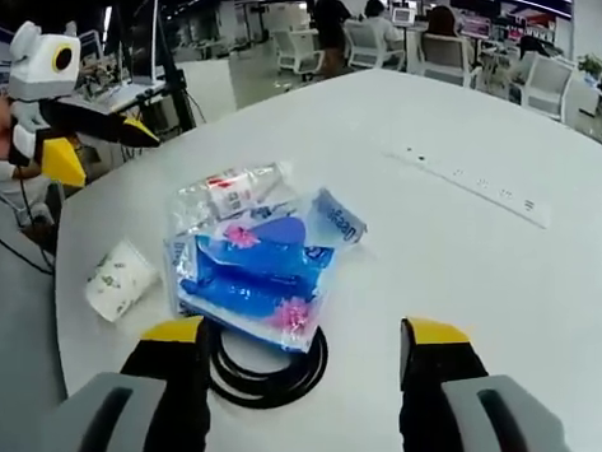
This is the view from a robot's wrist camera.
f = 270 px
- What's the camera depth reading for the spot at <350, 233>?
(1) 27.2 centimetres
(2) 53.7 centimetres
(3) 7.0 centimetres
(4) 13.8 centimetres
- 1
- depth of the spot at <210, 79>
(1) 176.4 centimetres
(2) 323.6 centimetres
- 1
- How much distance separates the camera from the spot at <337, 73>?
(1) 136.5 centimetres
(2) 279.6 centimetres
- 2
